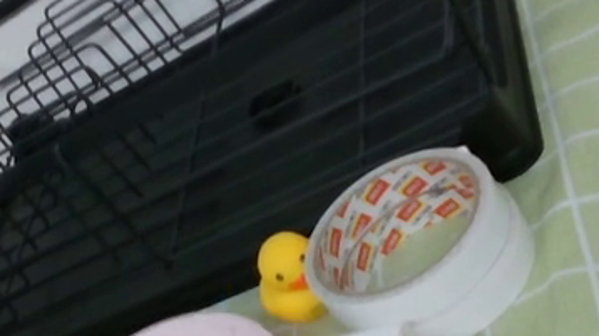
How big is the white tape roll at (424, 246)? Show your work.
Real size ≈ 8.7 cm
Opposite edges: (341, 320), (503, 187)
Size in the image = sqrt((503 - 341)^2 + (320 - 187)^2) = 210 px
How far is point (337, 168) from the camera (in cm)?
51.2
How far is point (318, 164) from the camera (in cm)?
53.3
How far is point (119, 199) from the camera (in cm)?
65.5
